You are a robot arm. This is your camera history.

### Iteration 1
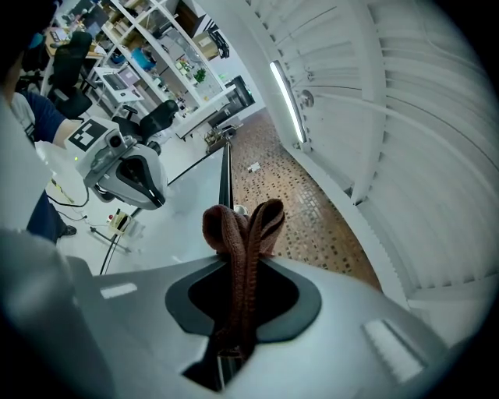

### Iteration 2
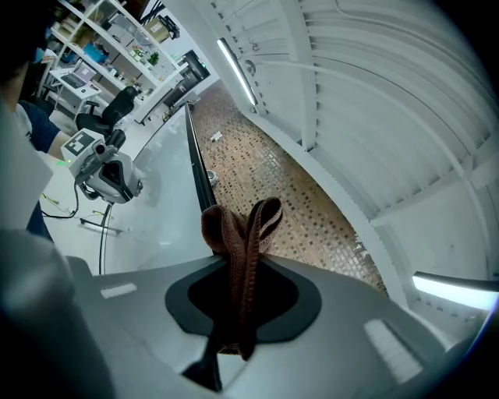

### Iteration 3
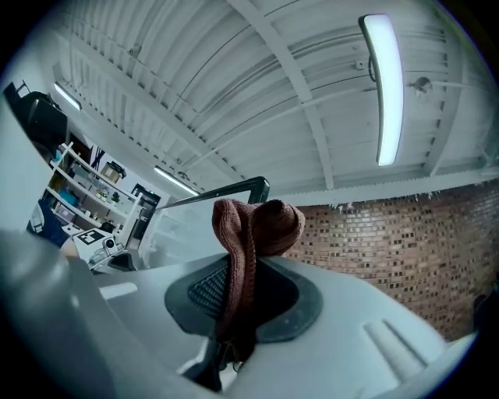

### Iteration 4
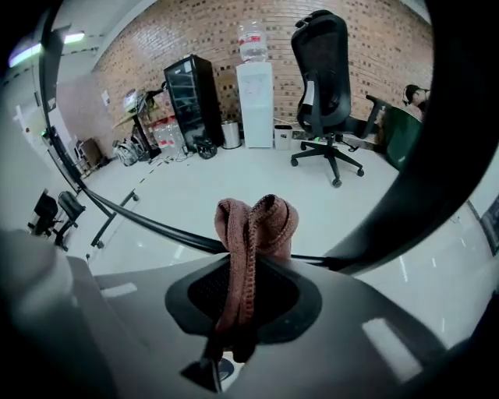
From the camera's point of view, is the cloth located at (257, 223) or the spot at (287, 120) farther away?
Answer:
spot at (287, 120)
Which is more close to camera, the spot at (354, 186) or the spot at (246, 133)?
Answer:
spot at (354, 186)
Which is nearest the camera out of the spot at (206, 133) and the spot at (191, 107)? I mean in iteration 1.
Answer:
spot at (191, 107)
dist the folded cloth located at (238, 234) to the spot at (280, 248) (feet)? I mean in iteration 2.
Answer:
5.1
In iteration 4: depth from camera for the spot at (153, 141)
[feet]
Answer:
5.3
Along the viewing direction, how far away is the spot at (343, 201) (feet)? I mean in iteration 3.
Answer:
4.5
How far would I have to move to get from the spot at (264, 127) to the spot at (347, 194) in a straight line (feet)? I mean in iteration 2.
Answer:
6.2
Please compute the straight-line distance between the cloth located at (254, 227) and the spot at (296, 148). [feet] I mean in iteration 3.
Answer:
5.0
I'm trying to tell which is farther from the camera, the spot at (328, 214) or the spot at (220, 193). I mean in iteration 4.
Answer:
spot at (220, 193)
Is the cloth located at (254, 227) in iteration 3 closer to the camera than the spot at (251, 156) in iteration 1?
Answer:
Yes.
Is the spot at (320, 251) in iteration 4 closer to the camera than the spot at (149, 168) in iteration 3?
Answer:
Yes.
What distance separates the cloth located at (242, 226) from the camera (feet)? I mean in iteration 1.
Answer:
0.3
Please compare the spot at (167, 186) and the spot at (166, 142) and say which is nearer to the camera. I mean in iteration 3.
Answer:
spot at (166, 142)
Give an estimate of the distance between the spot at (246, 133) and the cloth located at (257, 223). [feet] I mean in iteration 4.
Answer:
3.7
